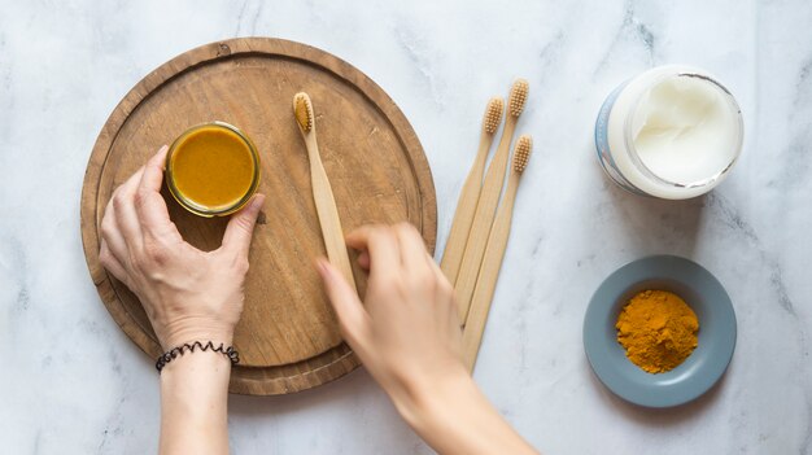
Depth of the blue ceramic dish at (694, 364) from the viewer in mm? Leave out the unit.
855
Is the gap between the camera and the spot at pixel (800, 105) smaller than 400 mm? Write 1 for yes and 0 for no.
0
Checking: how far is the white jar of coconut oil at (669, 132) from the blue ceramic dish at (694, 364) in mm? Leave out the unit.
168
